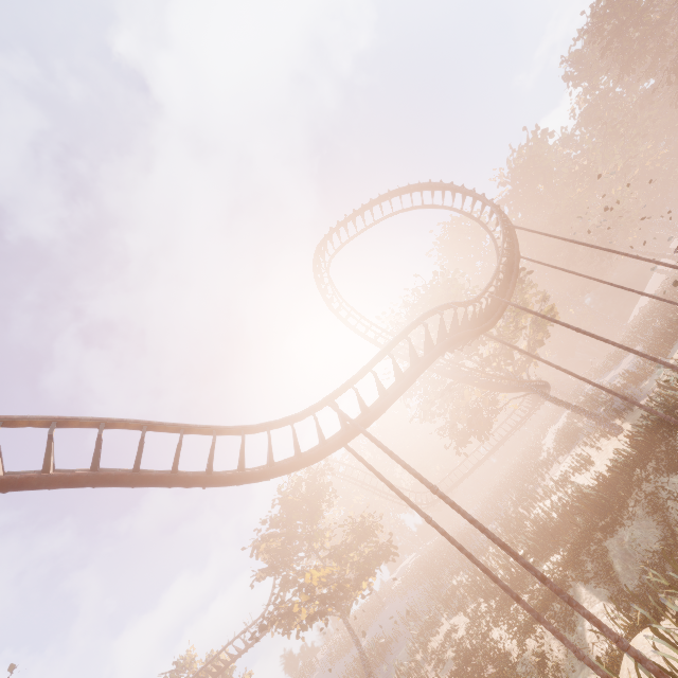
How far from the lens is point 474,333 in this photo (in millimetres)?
14242

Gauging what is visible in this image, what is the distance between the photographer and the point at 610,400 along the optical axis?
30.6 metres

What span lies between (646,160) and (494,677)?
289 feet

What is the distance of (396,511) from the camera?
78688 millimetres

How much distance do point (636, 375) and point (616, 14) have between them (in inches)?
1963

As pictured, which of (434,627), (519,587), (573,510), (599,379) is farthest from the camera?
(599,379)

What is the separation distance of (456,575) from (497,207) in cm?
3234

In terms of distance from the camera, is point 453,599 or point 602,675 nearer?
point 602,675

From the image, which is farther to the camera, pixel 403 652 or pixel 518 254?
pixel 403 652

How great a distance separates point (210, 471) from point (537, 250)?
66.9 m

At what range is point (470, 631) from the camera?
20922 millimetres

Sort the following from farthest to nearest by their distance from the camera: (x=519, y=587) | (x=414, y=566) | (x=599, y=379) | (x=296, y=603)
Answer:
1. (x=414, y=566)
2. (x=599, y=379)
3. (x=296, y=603)
4. (x=519, y=587)

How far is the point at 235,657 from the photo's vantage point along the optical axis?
33125 mm

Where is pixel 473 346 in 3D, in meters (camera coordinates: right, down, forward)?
(9.78, 0.58, 24.75)

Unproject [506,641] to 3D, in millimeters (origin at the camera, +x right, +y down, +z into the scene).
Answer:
(8188, 14749, 16531)

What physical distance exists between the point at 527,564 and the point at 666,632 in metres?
4.45

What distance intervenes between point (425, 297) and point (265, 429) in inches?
954

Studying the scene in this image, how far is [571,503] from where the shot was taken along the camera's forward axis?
814 inches

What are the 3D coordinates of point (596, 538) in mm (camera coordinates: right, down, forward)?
(10380, 8035, 13641)

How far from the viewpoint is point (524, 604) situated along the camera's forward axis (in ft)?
27.0

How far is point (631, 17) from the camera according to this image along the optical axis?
43.9 metres

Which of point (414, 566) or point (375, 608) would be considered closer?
point (375, 608)

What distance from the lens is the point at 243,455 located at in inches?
379
